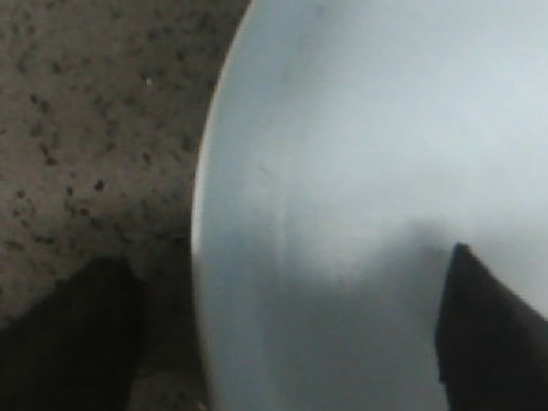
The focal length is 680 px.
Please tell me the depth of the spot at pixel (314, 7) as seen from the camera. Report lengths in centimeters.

12.0 centimeters.

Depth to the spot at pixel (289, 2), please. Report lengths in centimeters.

11.7 centimeters.

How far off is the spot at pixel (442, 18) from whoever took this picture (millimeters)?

130 millimeters.

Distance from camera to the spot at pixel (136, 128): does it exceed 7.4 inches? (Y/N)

N.

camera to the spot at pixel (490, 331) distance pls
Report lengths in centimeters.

9.9 centimeters.

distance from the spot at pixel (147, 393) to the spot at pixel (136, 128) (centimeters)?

4.9 centimeters.

